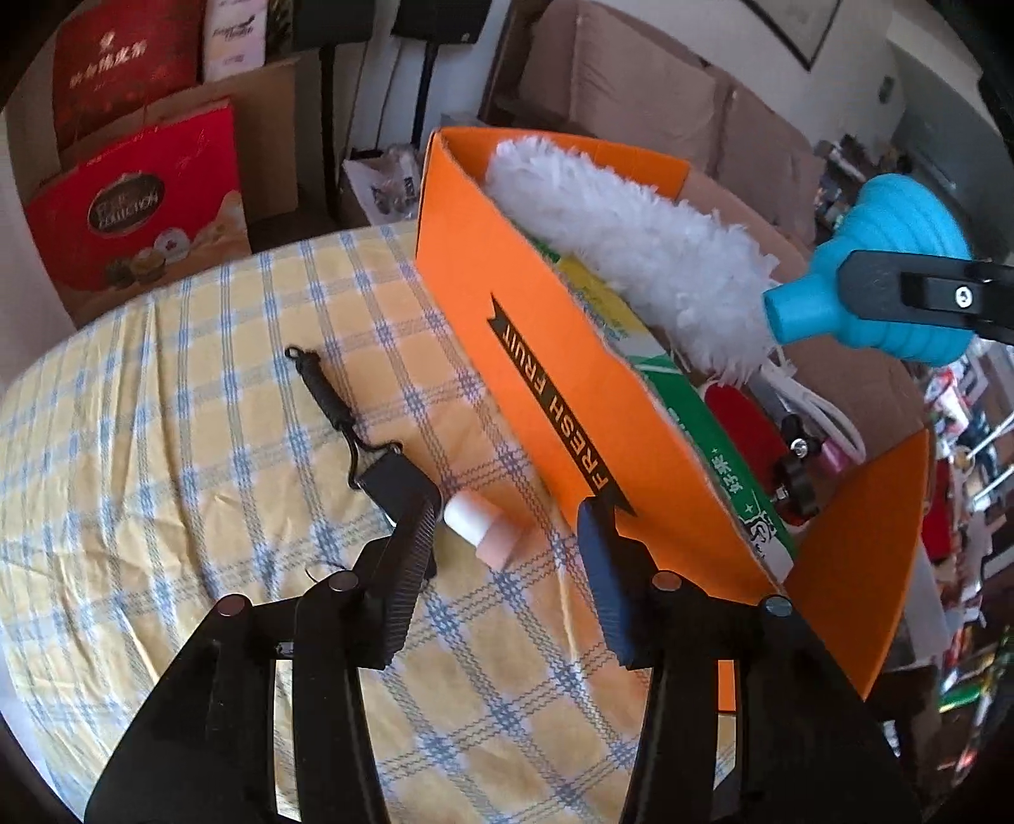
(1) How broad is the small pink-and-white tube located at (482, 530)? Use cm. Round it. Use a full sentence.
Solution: The width across the small pink-and-white tube located at (482, 530) works out to 2 cm.
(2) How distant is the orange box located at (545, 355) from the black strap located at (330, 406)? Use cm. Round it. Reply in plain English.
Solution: Straight-line distance, the black strap located at (330, 406) to the orange box located at (545, 355): 10 cm.
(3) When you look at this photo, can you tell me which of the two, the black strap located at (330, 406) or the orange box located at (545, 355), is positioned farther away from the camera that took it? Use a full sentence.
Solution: Comparing the orange box located at (545, 355) and the black strap located at (330, 406), the more distant object is the black strap.
